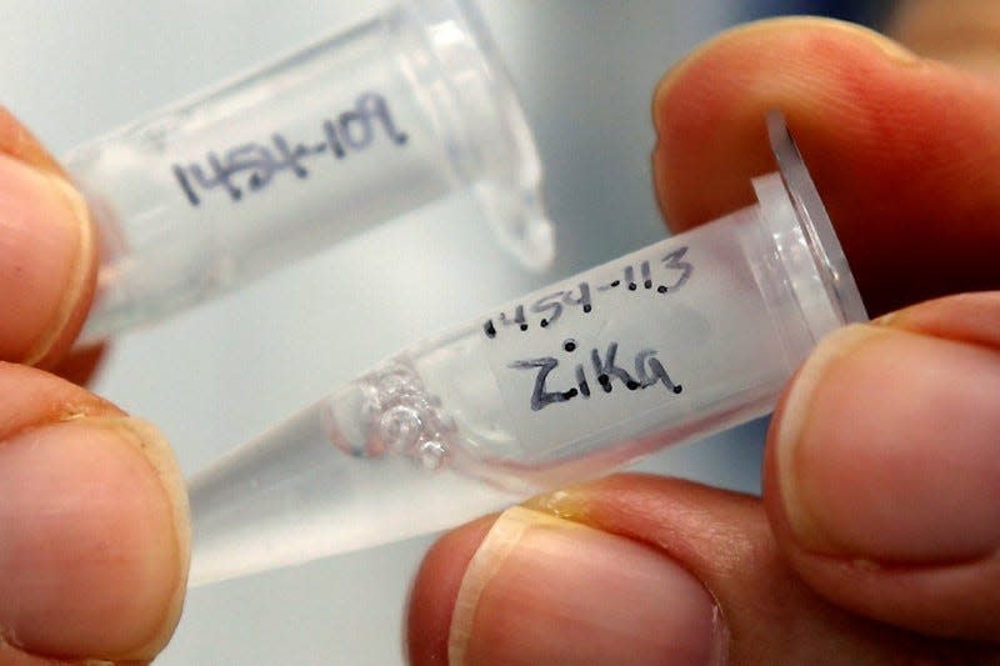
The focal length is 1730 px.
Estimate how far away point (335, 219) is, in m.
0.10
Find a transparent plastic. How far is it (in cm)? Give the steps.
Location: (540, 390)
Opposite edges: (195, 545), (840, 250)
Apparent span = √((840 − 195)² + (545 − 250)²) = 709 px
Actual span ≈ 3.6 cm
Depth = focal length × actual span / apparent span = 1730 × 3.6 / 709 = 8.8 cm
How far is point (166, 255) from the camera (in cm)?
10.1
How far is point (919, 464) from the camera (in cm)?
8.3
